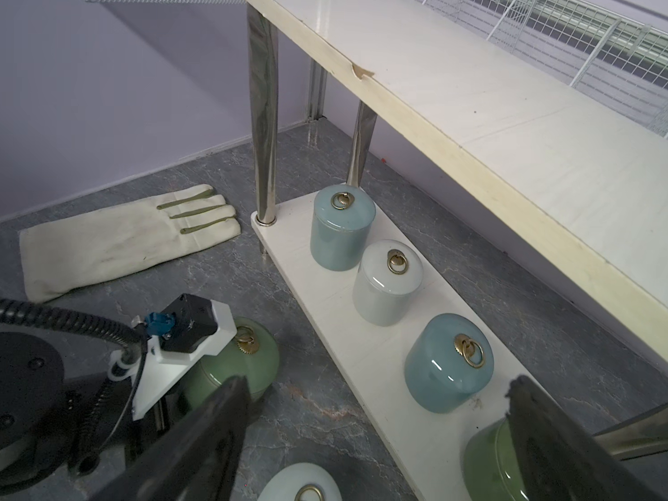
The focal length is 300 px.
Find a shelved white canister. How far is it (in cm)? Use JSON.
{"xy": [388, 283], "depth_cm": 33.4}
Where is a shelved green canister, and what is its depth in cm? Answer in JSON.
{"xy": [488, 462], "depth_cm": 26.4}
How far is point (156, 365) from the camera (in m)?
0.22
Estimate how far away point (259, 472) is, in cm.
31.5
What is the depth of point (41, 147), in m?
0.44
